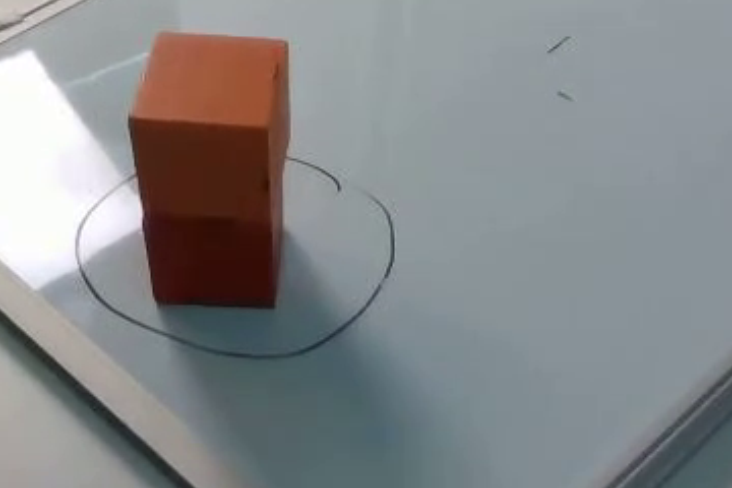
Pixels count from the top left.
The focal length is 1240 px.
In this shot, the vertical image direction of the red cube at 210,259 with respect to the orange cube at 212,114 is down.
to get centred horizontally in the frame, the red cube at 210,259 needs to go right.
